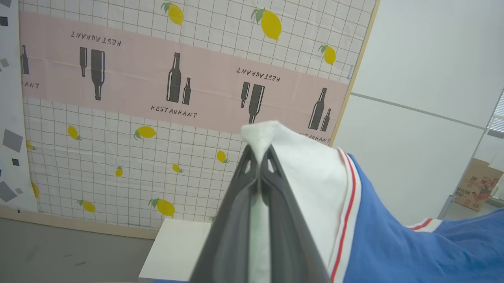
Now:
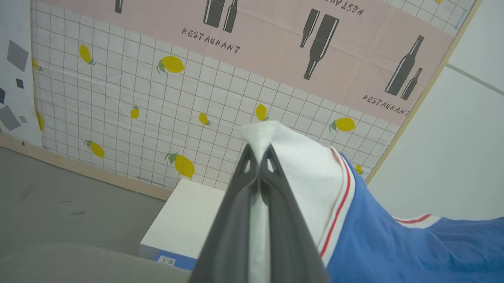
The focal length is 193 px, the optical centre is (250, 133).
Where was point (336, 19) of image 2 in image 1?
[262, 86]
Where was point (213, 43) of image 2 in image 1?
[176, 113]
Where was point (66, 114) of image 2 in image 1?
[59, 181]
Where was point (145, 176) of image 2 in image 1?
[134, 221]
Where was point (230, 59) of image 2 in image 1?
[191, 122]
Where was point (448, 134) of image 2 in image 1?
[373, 144]
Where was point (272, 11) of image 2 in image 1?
[216, 87]
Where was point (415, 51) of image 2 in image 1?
[322, 98]
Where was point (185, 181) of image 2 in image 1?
[168, 220]
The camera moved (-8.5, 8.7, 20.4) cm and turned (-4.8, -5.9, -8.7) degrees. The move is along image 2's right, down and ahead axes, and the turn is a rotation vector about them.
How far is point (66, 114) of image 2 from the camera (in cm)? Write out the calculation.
In image 1: (59, 181)
Lens distortion: too large to triangulate
Estimated depth ≈ 67.2 cm
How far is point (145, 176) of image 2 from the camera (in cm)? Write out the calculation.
In image 1: (134, 221)
Lens distortion: small
With the camera's turn undone = (134, 221) rotated by (4.8, 5.9, 8.7) degrees = (153, 183)
Parallax in x = 153 - 145 = 8 px, too small to triangulate
Estimated depth ≈ 76.3 cm
